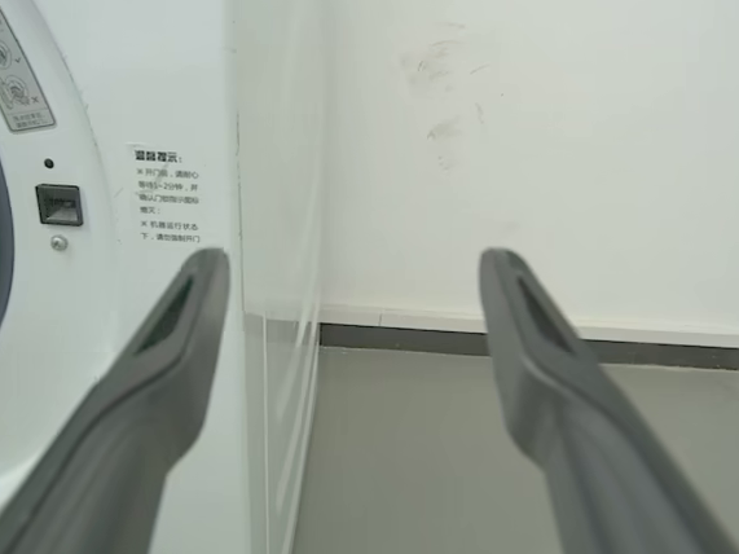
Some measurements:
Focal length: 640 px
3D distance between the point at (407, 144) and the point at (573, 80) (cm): 25
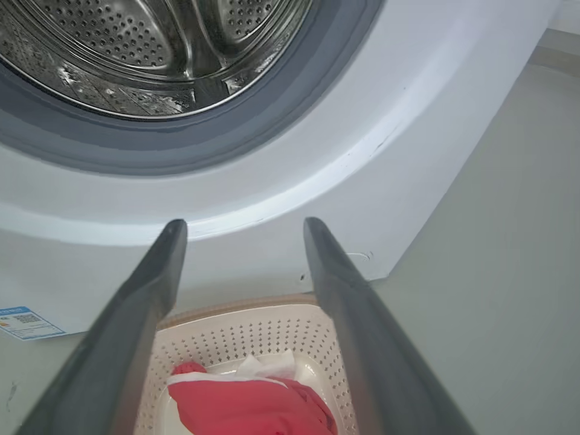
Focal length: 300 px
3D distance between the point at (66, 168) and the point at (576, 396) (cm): 73
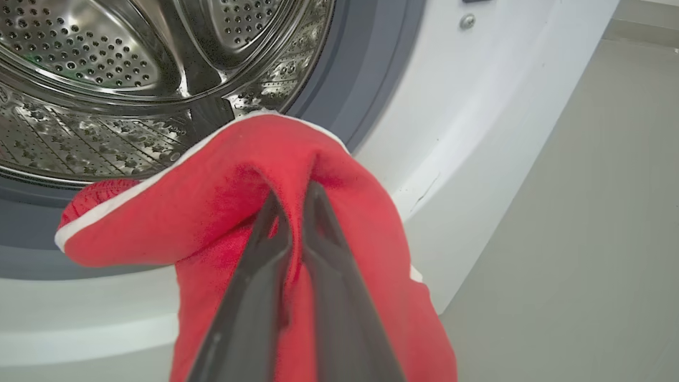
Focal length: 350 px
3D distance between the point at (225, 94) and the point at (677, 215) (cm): 88
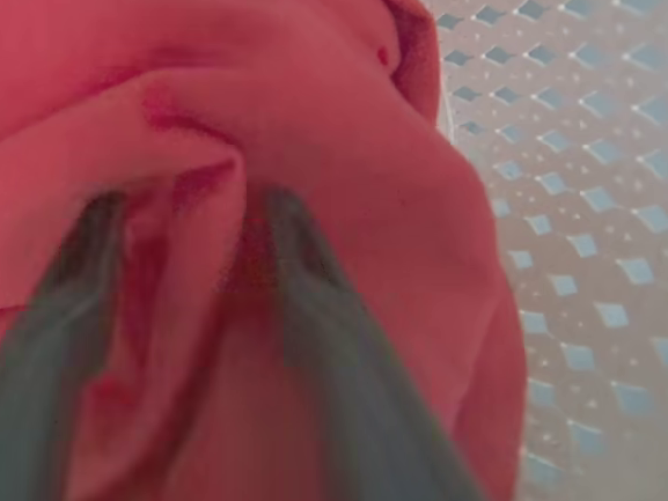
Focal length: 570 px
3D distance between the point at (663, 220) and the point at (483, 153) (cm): 7
